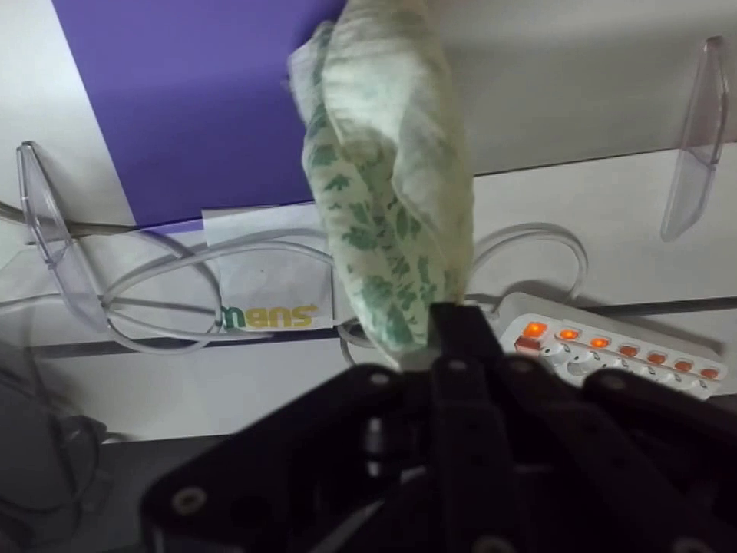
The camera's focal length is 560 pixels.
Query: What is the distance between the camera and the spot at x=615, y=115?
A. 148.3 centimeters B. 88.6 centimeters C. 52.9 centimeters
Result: C
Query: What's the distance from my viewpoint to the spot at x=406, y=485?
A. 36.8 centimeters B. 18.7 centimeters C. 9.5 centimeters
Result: C
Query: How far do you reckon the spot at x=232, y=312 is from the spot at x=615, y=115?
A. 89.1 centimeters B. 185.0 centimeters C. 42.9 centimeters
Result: C
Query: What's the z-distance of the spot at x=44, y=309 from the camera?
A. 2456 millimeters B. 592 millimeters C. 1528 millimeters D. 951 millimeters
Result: B
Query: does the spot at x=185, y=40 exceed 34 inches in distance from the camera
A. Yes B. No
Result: B
